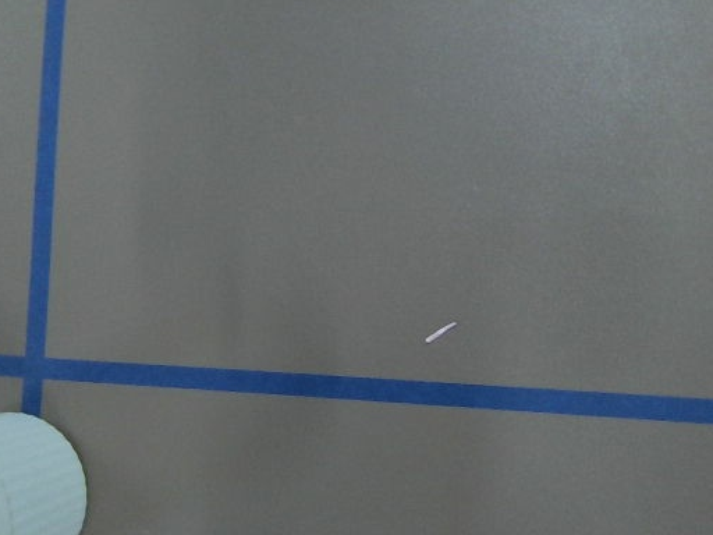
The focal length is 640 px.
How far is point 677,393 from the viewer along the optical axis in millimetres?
260

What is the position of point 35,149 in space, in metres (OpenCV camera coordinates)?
(-0.154, -0.056, 0.312)

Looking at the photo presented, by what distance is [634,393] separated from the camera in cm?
26.2

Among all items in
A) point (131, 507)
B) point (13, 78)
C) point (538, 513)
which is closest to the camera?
point (538, 513)

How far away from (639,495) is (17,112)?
0.331m

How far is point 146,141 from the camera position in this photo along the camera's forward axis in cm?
30.4

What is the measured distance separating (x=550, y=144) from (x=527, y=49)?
4.3 cm

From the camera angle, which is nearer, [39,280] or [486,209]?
[486,209]

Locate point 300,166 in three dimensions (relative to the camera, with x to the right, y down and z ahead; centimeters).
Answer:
(-2.5, -4.5, 29.1)

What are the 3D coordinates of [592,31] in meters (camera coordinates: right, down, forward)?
(0.101, -0.101, 0.277)

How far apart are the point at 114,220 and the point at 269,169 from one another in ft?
0.254

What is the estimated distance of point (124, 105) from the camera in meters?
0.307

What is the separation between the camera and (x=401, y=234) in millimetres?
282

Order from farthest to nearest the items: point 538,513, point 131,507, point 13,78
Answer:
point 13,78 → point 131,507 → point 538,513

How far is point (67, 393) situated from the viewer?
30.0 cm

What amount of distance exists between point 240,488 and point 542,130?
8.04 inches

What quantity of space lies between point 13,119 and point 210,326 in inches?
5.61

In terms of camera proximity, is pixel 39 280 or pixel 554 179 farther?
pixel 39 280

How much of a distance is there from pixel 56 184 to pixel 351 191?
0.143 m

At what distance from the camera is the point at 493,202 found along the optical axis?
0.277 metres

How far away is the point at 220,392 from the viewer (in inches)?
11.36

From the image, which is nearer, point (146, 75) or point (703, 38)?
point (703, 38)

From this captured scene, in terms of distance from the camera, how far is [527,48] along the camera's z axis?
280mm
